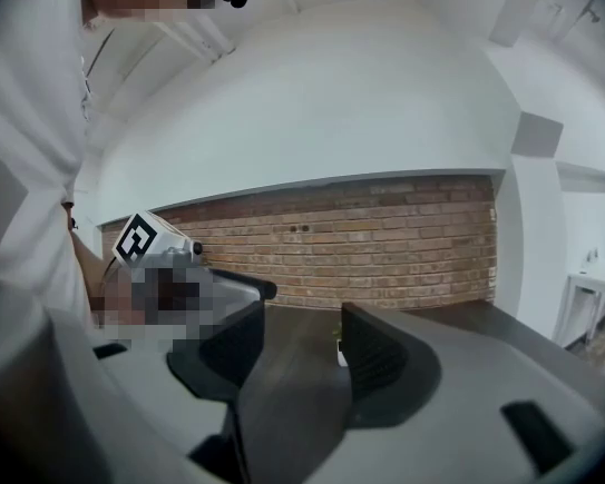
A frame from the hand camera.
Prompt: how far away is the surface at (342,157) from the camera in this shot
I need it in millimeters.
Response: 686 millimeters.

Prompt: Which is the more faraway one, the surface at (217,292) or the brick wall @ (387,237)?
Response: The brick wall @ (387,237).

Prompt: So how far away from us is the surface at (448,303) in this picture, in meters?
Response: 0.696 meters.

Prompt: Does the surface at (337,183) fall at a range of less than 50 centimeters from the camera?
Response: No.

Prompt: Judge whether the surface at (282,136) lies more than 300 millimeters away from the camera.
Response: Yes.

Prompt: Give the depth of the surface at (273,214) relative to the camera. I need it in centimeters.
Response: 95.8 centimeters.

